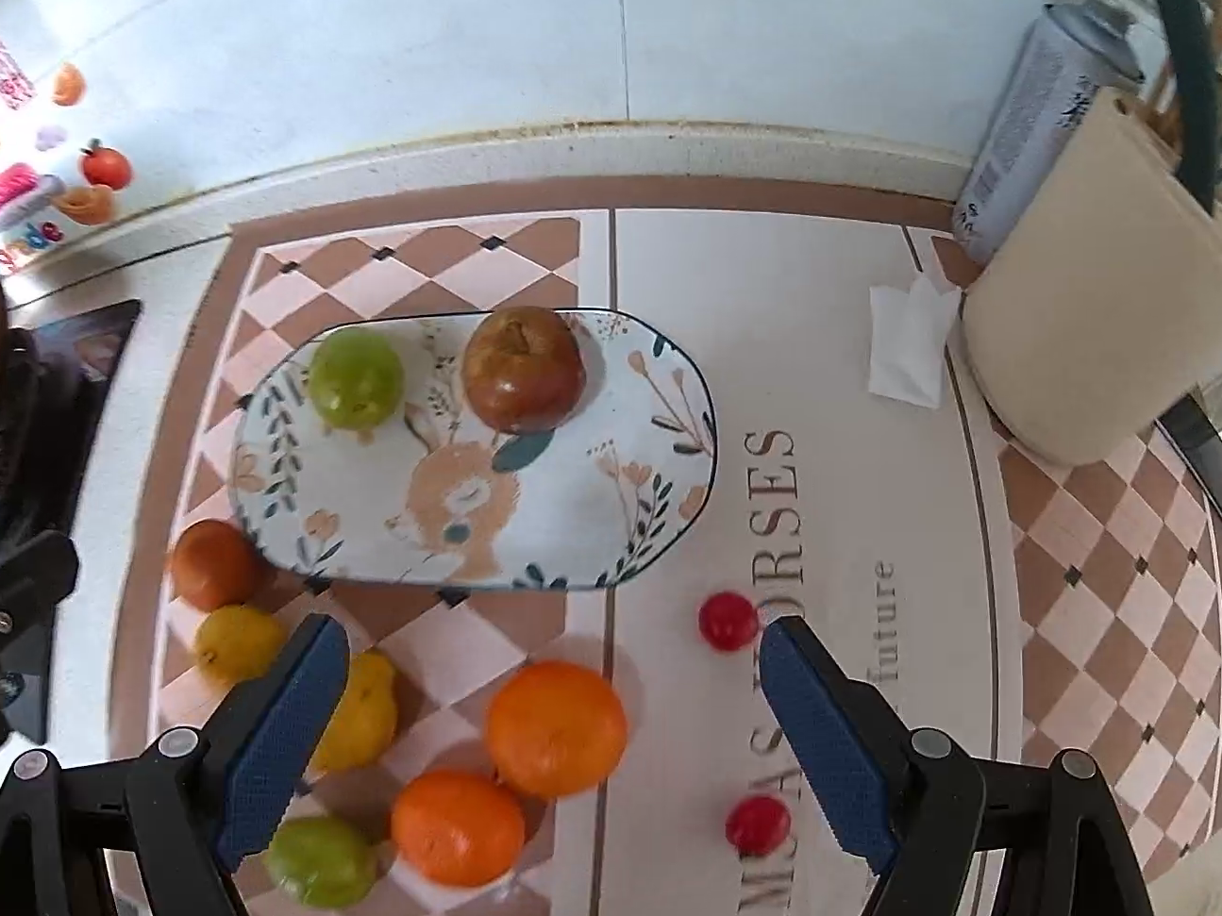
Prompt: Hit the tissue sideways toward the farthest side edge of the frame. Which way is that, right or left?
Response: Left.

Prompt: Which side, right or left, should the arm veer to deliberately nudge the tissue?
Response: Right.

